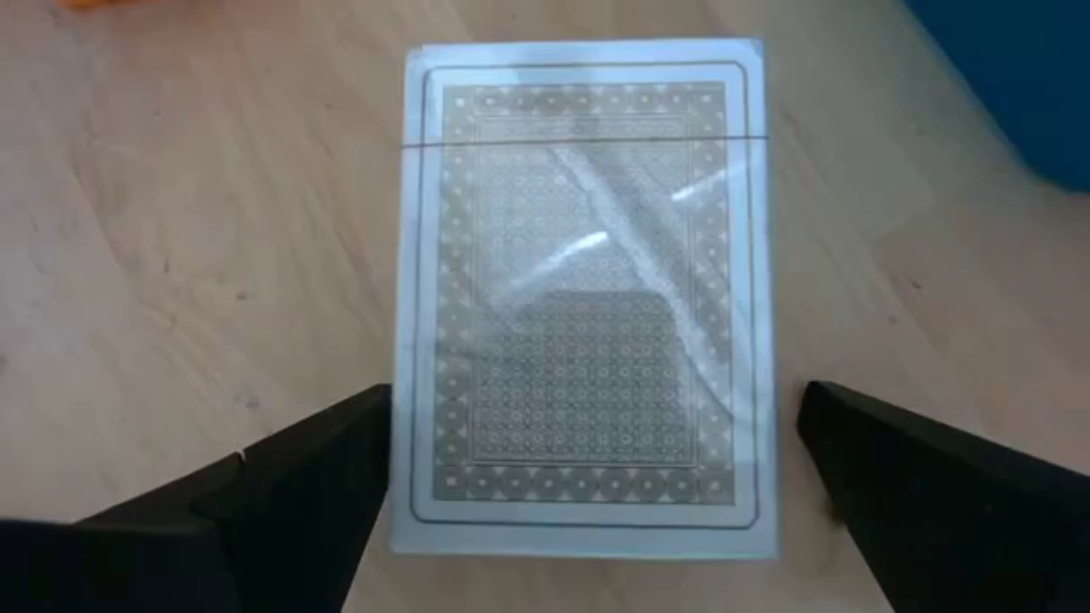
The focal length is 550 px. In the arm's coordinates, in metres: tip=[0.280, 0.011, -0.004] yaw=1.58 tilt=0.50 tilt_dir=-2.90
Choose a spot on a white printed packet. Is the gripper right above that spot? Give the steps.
White printed packet: at (579, 297)
Where the gripper would land: (600, 402)
Error right in the image ≈ -0.004 m
Error up in the image ≈ 0.019 m
Image right, in the arm's axes = (cos(yaw), sin(yaw)) = (cos(1.58), sin(1.58)) = (-0.009, 1.000)
Image up, in the arm's axes = (-sin(yaw), cos(yaw)) = (-1.000, -0.009)
Move = error right · image right + error up · image up = -0.004 · (-0.009, 1.000) + 0.019 · (-1.000, -0.009) = (-0.019, -0.004) m
Target = tip + move = (0.280, 0.011) + (-0.019, -0.004) = (0.261, 0.007) m
Distance to move = √((-0.019)² + (-0.004)²) = 0.019 m
Lined up (within 0.02 m)? 0.019 < 0.02, so yes
